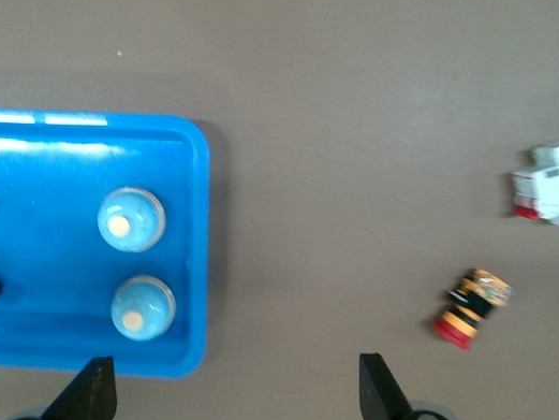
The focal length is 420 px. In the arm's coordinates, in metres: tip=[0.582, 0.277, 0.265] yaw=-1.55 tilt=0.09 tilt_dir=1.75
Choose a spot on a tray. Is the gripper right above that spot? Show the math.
Tray: pixel (41, 169)
Spot straight below the gripper: (273, 235)
Gap right in the image: about -0.241 m
Gap up in the image: about 0.071 m
Image right, in the arm's axes = (cos(yaw), sin(yaw)) = (cos(-1.55), sin(-1.55)) = (0.021, -1.000)
Image up, in the arm's axes = (-sin(yaw), cos(yaw)) = (1.000, 0.021)
Move = gap right * image right + gap up * image up = -0.241 * (0.021, -1.000) + 0.071 * (1.000, 0.021) = (0.066, 0.242) m
Target = tip + move = (0.582, 0.277) + (0.066, 0.242) = (0.648, 0.519) m
Length of the move = sqrt(0.066^2 + 0.242^2) = 0.251 m
Lined up (within 0.02 m)? 0.251 >= 0.02, so no
